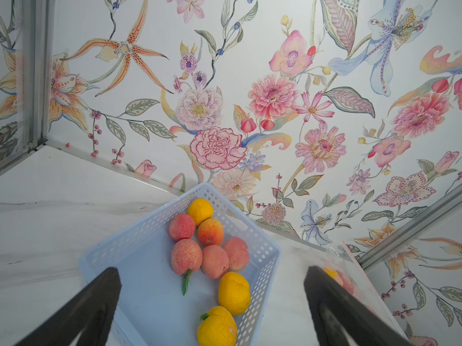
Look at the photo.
Q1. Robot, how far are your fingertips from the peach at pixel (236,248)?
a) 14.4 inches
b) 30.6 inches
A1. a

Q2. How much farther forward along the gripper's pointing direction is the blue basket at pixel (157,315) than the fingertips?
a) 4.7 inches
b) 2.8 inches
A2. a

Q3. Please report the left/right offset of the blue basket at pixel (157,315) from the gripper.
a) right 3.6 inches
b) left 3.6 inches
A3. b

Q4. Along the gripper frame's vertical axis, how far is the blue basket at pixel (157,315) from where the gripper points?
a) up 10.1 inches
b) down 10.1 inches
A4. b

